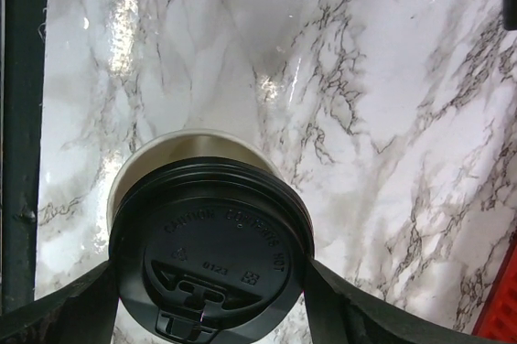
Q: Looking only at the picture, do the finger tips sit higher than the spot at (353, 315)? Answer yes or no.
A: Yes.
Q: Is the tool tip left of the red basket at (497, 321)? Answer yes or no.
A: Yes.
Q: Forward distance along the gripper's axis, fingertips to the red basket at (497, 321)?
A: Roughly 45 mm.
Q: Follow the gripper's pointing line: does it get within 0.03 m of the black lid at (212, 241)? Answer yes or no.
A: Yes.
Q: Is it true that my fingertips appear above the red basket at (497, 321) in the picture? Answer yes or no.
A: Yes.
